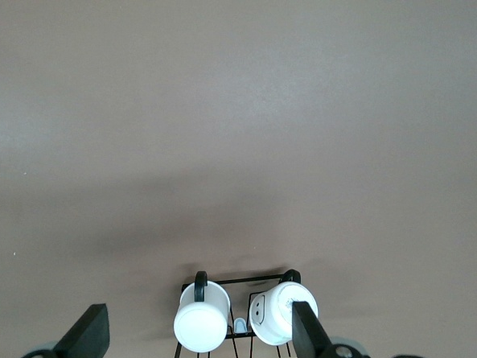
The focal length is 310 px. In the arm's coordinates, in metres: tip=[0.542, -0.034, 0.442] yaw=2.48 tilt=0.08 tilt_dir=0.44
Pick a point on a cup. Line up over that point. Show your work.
Cup: at (202, 314)
Going straight down, the gripper lands at: (222, 181)
Error right in the image ≈ -0.029 m
Error up in the image ≈ -0.186 m
Image right, in the arm's axes = (cos(yaw), sin(yaw)) = (cos(2.48), sin(2.48)) = (-0.789, 0.614)
Image up, in the arm's axes = (-sin(yaw), cos(yaw)) = (-0.614, -0.789)
Move = error right * image right + error up * image up = -0.029 * (-0.789, 0.614) + (-0.186) * (-0.614, -0.789) = (0.137, 0.129) m
New position = tip + move = (0.542, -0.034) + (0.137, 0.129) = (0.679, 0.095) m
Length of the move = sqrt(0.137^2 + 0.129^2) = 0.188 m
Lined up before moving (within 0.02 m)? 0.188 >= 0.02, so no
